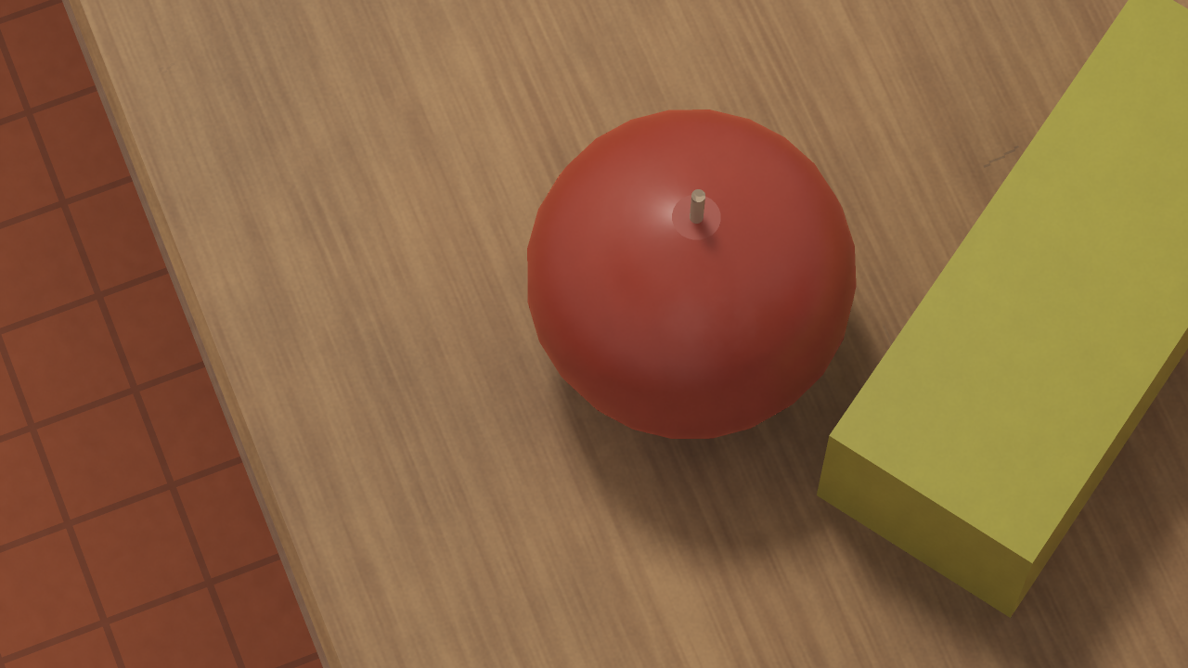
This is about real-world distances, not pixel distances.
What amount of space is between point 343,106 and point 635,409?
0.100 meters

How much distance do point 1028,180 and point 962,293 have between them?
0.086ft

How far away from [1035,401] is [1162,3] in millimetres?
85

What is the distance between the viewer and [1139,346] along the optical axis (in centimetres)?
71.8

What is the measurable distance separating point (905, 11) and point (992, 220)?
0.070 metres

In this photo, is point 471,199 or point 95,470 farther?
point 95,470

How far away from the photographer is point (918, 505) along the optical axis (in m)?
0.714

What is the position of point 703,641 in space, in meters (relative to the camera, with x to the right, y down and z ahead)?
(0.021, 0.058, 0.734)

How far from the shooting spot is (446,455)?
2.449 feet

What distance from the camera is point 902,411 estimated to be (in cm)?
71.3

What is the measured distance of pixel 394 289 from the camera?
0.758 meters

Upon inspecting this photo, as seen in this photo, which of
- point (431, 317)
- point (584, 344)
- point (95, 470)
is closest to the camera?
point (584, 344)

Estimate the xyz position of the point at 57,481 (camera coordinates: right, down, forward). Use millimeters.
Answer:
(-217, 60, 1577)

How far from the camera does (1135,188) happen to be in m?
0.729

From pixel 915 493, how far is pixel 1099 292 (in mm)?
52

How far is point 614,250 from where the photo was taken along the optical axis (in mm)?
704

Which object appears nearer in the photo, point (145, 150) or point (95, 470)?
point (145, 150)

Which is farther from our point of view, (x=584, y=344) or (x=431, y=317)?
(x=431, y=317)

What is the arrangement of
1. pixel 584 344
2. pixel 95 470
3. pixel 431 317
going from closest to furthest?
pixel 584 344 → pixel 431 317 → pixel 95 470

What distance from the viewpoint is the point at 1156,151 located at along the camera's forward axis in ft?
2.401

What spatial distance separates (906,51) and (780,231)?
8.6cm

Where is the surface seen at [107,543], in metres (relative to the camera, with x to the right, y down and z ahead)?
(-0.196, 0.084, 1.568)

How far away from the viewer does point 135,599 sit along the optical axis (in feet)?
5.119
